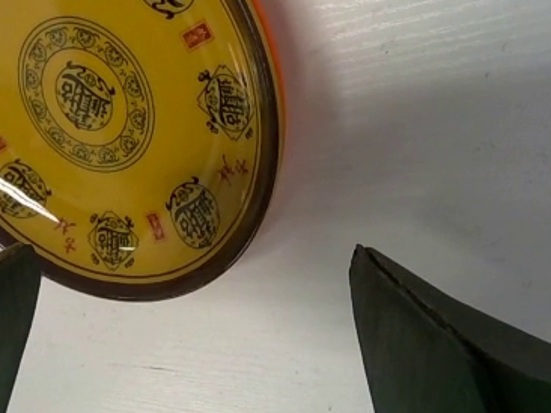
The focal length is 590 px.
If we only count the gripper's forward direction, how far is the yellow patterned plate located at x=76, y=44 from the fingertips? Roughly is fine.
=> 8 centimeters
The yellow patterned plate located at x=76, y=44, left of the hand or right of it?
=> Left
